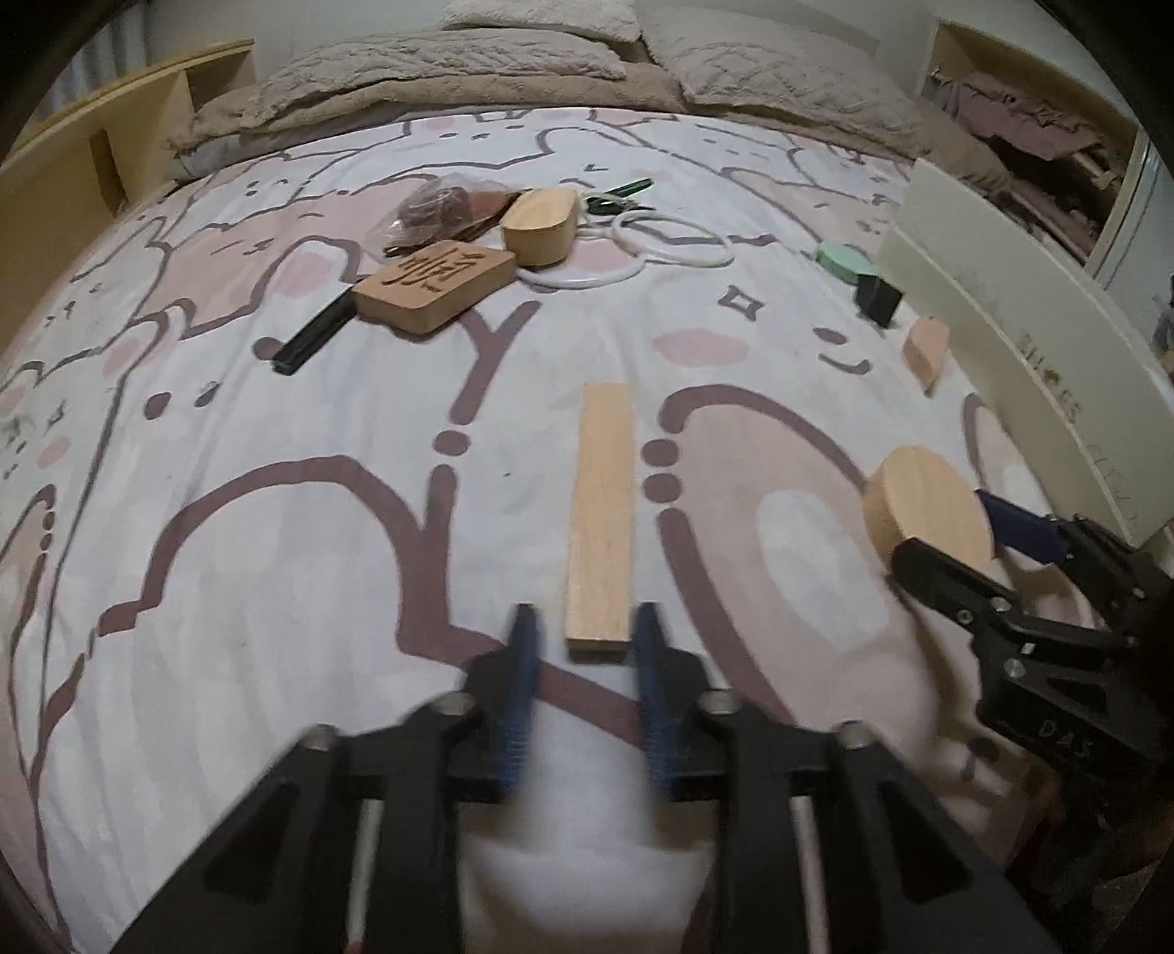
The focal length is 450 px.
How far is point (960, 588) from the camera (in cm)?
10.6
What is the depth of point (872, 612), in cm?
13.0
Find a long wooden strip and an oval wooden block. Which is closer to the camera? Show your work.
Long wooden strip: at (605, 485), depth ≈ 14.2 cm
Oval wooden block: at (540, 223), depth ≈ 21.7 cm
Depths: 14.2 < 21.7
Closer: long wooden strip
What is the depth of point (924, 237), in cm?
22.2
